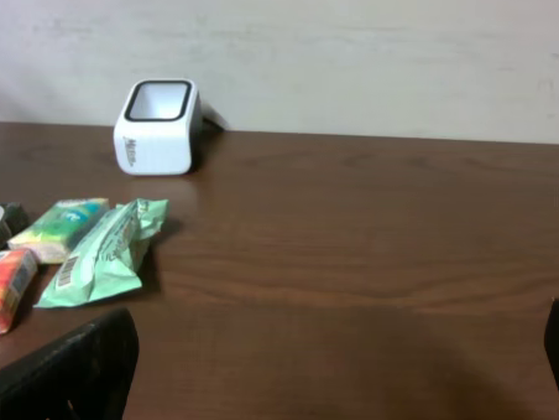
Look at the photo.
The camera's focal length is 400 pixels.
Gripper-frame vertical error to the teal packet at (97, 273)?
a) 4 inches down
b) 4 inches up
a) 4 inches down
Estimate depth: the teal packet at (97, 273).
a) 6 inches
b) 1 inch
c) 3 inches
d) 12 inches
d) 12 inches
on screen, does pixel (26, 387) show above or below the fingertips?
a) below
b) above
a) below
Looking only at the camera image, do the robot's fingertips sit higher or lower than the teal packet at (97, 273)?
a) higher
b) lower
b) lower
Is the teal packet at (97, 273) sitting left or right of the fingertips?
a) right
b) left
b) left
